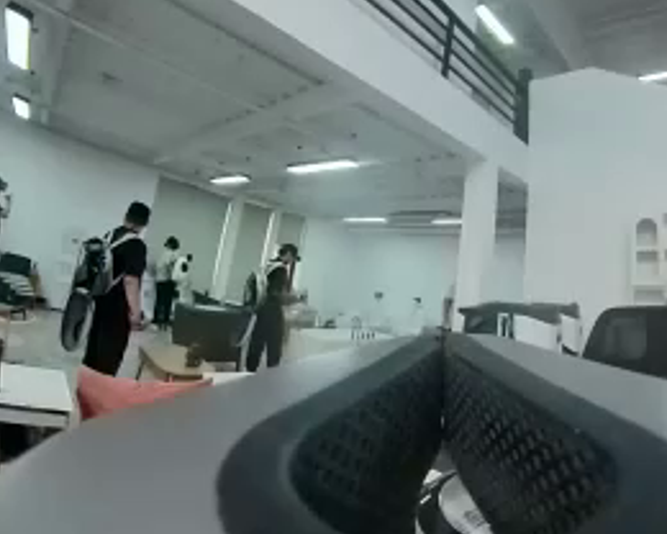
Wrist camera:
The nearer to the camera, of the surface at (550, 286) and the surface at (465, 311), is the surface at (465, 311).
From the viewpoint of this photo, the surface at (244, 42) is 2.52 meters away.
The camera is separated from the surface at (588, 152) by 3.39 meters.
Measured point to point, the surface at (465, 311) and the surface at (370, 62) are 1.97 meters apart.
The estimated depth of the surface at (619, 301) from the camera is 3.07 meters.
